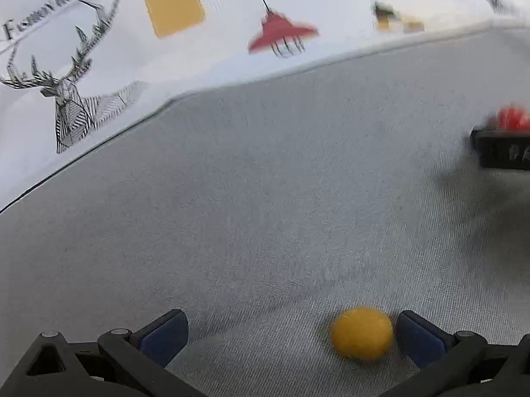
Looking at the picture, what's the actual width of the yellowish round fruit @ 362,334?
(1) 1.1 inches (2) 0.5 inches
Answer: (1) 1.1 inches
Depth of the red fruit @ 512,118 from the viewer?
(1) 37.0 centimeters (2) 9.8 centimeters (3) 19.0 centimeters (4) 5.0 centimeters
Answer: (3) 19.0 centimeters
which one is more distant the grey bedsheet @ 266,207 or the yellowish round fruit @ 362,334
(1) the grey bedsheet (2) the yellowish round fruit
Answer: (1) the grey bedsheet
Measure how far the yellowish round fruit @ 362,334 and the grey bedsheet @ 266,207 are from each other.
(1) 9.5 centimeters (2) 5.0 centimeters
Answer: (1) 9.5 centimeters
